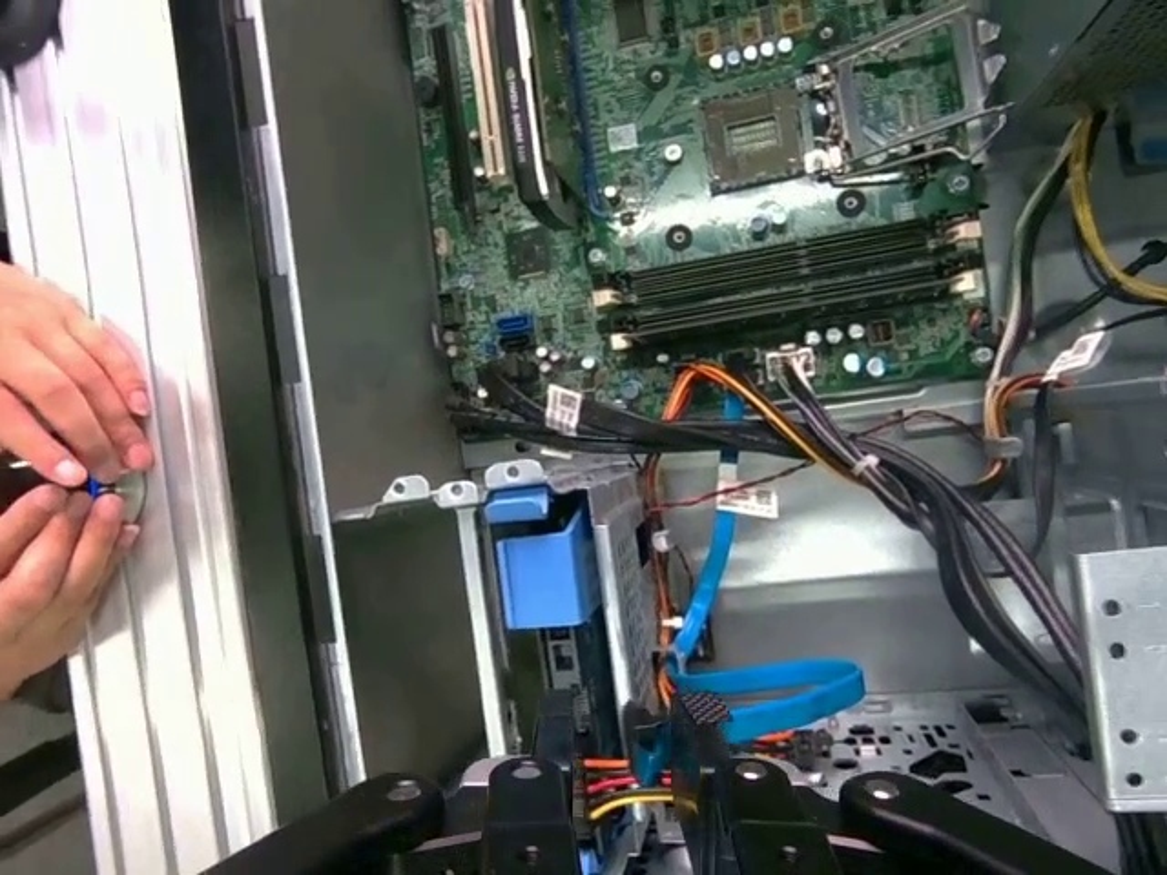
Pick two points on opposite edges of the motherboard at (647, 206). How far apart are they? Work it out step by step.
Physical size ≈ 25.0 cm
Opposite edges: (431, 206), (981, 206)
Size in the image = 981 - 431 = 550 px
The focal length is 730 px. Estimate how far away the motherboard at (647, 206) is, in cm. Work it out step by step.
Distance = focal length × physical size / size in the image = 730 × 25.0 / 550 = 33.2 cm
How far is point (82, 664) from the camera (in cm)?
44.9
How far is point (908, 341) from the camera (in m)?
0.31
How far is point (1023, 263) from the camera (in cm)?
29.4
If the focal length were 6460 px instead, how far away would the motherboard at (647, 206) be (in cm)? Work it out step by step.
Distance = focal length × physical size / size in the image = 6460 × 25.0 / 550 = 293.6 cm
